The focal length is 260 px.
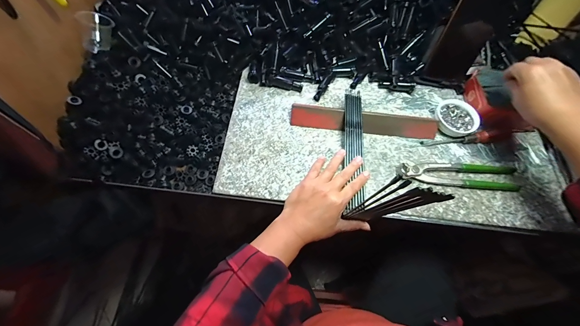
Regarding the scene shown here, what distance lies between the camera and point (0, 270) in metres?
0.774

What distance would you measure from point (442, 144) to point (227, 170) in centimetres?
38.7

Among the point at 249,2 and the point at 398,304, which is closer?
the point at 249,2

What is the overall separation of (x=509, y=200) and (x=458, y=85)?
0.777ft

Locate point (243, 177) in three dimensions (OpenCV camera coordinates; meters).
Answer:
(-0.076, 0.023, 0.420)

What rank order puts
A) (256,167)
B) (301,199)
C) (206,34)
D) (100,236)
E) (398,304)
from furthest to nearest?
(100,236), (398,304), (206,34), (256,167), (301,199)

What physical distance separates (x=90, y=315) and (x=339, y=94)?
4.126 feet

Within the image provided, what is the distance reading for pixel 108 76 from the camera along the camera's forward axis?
16.74 inches

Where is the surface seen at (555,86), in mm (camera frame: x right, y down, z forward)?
(355, -102, 346)

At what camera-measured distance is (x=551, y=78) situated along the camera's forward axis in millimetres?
350

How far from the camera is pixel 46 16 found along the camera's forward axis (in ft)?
1.219

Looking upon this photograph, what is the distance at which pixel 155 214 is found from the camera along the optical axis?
0.801 m

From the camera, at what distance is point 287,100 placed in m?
0.498

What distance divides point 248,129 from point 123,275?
1.015 m

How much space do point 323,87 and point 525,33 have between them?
47.2 centimetres

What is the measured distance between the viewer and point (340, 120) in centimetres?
46.4

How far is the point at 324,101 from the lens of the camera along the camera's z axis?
50.3 centimetres

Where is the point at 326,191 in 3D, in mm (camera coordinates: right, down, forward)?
(53, 41, 378)

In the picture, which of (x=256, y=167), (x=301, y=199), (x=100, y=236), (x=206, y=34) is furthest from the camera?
(x=100, y=236)

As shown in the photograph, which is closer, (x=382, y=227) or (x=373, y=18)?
(x=373, y=18)

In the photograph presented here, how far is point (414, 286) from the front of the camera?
0.629 m

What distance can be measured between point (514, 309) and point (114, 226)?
139.9 cm

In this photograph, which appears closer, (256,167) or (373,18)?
(256,167)
